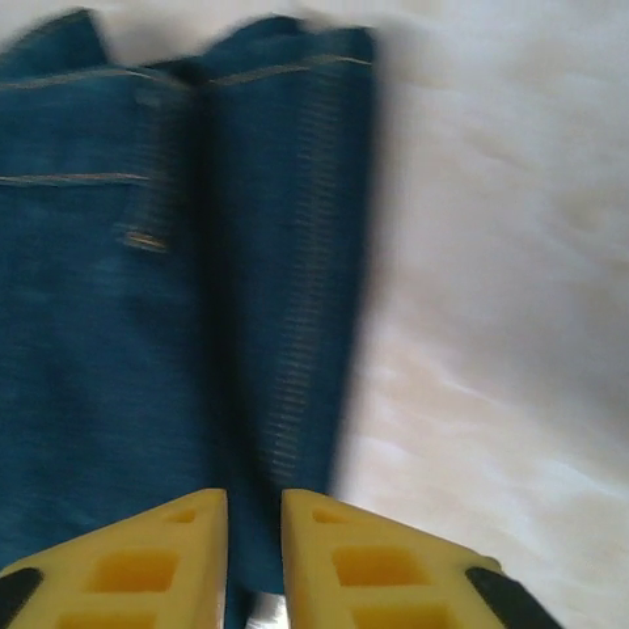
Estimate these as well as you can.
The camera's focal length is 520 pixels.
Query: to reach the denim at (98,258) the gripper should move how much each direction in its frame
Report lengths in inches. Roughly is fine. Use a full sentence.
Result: Measured from the fingertips in the gripper frame, the denim at (98,258) lies 2in to the left, 1in up and 4in forward.
